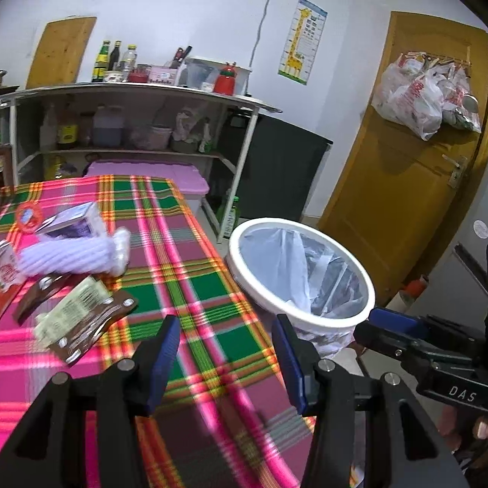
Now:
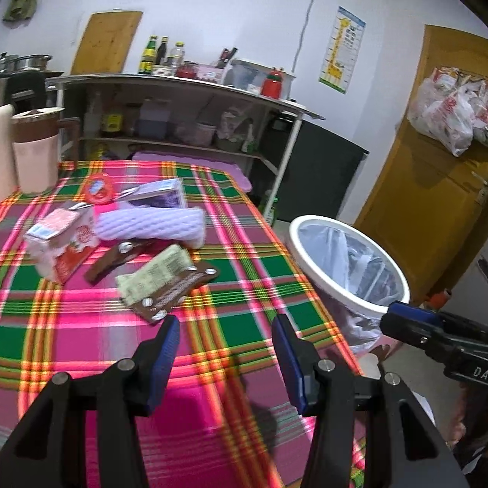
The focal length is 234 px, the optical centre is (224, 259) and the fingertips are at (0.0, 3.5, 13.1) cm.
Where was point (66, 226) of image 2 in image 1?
out of view
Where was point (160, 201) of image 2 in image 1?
[73, 231]
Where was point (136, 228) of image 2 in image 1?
[52, 263]
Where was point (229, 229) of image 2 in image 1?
[159, 247]
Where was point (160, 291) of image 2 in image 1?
[75, 329]
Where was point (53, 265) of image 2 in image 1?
out of view
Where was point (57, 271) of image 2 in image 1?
out of view
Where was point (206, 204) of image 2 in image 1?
[139, 220]
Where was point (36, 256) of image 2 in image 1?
out of view
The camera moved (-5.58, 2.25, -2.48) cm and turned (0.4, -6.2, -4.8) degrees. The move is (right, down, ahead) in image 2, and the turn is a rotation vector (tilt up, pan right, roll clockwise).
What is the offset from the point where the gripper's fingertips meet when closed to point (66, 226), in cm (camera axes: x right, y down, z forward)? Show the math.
Same point in image 1: out of view, so can't triangulate
Depth ≈ 17.2 cm
Right of the camera ≈ -14.1 cm
Down from the camera ≈ -2.9 cm
From the fingertips = (right, down, depth) - fingertips = (-14.1, -2.9, 17.2) - (0.0, 3.5, 13.1) = (-14.1, -6.4, 4.1) cm
If I closed now, would that point be between the fingertips? no
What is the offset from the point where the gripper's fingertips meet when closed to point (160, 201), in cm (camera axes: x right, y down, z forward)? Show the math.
Same point in image 1: (73, 231)
Lens distortion: too large to triangulate
Depth ≈ 23.1 cm
Right of the camera ≈ -6.7 cm
Down from the camera ≈ -6.0 cm
From the fingertips = (right, down, depth) - fingertips = (-6.7, -6.0, 23.1) - (0.0, 3.5, 13.1) = (-6.7, -9.5, 10.0) cm
If I closed now, would that point be between the fingertips? no
